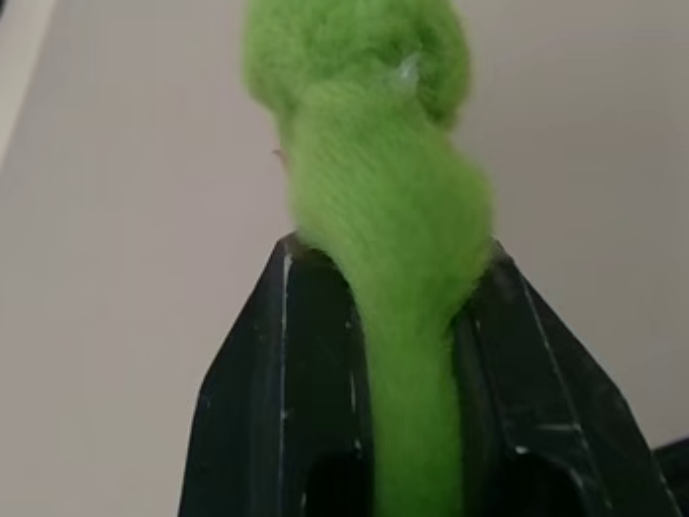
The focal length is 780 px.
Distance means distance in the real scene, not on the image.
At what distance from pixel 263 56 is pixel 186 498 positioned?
0.05m

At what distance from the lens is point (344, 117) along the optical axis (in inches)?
3.10

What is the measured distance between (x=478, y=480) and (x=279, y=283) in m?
0.03

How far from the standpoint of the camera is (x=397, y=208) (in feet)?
0.24

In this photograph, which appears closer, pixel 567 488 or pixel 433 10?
pixel 567 488

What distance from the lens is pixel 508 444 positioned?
6.2 centimetres

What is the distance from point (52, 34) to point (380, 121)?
35.2cm

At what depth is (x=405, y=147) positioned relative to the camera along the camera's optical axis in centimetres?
7.7

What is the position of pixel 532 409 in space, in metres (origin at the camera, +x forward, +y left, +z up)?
(0.064, -0.015, -0.012)

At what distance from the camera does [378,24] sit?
85 millimetres

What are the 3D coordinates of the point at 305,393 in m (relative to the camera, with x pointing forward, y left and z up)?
(0.063, 0.003, -0.011)

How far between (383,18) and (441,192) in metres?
0.02

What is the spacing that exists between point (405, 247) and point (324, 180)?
0.036ft

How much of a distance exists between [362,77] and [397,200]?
0.02 meters

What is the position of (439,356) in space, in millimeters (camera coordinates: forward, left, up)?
(70, -8, -9)

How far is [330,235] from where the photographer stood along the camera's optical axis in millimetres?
74

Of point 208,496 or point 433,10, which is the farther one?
point 433,10

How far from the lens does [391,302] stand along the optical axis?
0.231 ft

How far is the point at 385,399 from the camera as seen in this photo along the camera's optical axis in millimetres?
68

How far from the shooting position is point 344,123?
0.257 ft
